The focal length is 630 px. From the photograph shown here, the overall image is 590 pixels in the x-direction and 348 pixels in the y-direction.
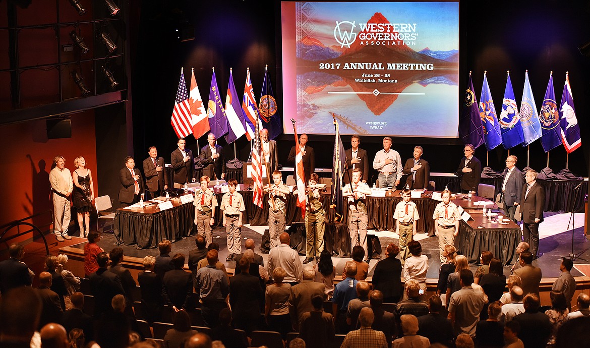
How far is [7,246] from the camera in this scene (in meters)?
12.1

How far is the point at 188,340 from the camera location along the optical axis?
482 cm

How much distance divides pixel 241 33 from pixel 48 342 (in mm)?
13153

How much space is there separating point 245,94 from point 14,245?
337 inches

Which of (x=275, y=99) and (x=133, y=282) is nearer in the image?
(x=133, y=282)

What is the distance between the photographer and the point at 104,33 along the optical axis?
13.6 m

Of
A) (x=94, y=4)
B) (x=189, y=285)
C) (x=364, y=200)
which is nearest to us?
(x=189, y=285)

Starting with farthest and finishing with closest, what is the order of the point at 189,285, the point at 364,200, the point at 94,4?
the point at 94,4 → the point at 364,200 → the point at 189,285

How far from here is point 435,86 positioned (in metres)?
15.6

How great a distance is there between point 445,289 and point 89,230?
27.6ft

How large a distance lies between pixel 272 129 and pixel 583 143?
7696 mm

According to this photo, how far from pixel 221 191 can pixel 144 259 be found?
5.53 m

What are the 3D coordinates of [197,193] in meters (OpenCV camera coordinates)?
(-1.87, 0.37, 12.02)

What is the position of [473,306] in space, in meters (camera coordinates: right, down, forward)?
(2.09, 1.55, 7.33)

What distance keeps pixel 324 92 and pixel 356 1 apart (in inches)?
94.8

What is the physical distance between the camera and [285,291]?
752 centimetres

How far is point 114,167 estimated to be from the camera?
1552 cm

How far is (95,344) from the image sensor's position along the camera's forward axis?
17.7 feet

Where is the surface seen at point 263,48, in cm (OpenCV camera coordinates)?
(-84, -336, 1678)

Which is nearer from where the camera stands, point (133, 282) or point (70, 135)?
point (133, 282)

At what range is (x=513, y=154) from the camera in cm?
1576

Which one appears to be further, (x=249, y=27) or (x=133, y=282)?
(x=249, y=27)

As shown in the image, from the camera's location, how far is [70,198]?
13.9 m
